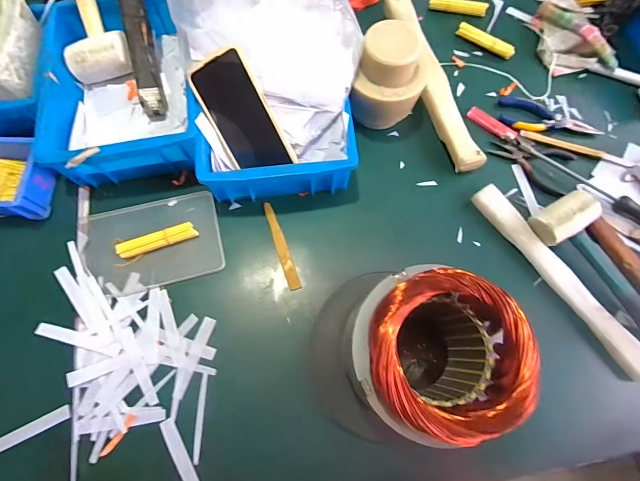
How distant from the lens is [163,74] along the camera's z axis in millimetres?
511

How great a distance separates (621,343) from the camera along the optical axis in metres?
0.431

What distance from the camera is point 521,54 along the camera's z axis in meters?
0.593

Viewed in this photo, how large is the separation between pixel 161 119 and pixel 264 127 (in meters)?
0.169

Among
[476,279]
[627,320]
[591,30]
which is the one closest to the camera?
[476,279]

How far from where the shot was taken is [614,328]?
1.437ft

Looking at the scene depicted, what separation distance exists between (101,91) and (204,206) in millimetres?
235

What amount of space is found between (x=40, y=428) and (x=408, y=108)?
2.052ft

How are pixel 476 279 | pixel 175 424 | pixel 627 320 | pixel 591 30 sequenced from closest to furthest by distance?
pixel 476 279 < pixel 175 424 < pixel 627 320 < pixel 591 30

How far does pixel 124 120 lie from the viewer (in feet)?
1.648

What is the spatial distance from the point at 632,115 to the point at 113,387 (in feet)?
2.856

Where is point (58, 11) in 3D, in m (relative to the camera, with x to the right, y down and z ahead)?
(-0.383, -0.335, 0.509)

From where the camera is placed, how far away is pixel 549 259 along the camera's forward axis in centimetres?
46.3

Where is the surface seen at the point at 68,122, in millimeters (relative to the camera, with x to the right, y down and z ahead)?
(-352, -165, 485)

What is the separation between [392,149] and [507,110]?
7.88 inches

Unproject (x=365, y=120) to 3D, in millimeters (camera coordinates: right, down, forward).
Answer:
(69, -183, 531)

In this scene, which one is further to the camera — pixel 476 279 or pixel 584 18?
pixel 584 18

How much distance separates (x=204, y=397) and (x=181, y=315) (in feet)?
0.341

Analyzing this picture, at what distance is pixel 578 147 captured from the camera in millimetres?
532

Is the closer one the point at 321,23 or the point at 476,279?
the point at 476,279

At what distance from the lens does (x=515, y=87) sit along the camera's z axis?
57.0 centimetres

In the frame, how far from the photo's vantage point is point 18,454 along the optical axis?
0.389 meters

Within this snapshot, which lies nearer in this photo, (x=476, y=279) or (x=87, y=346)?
(x=476, y=279)
